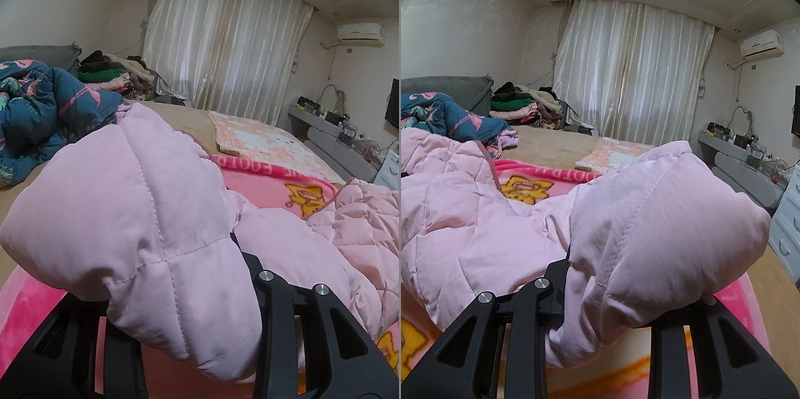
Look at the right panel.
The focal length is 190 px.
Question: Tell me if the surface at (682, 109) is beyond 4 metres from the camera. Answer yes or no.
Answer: no

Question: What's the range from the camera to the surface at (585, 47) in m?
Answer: 2.03

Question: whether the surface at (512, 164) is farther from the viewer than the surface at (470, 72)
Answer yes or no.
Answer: no

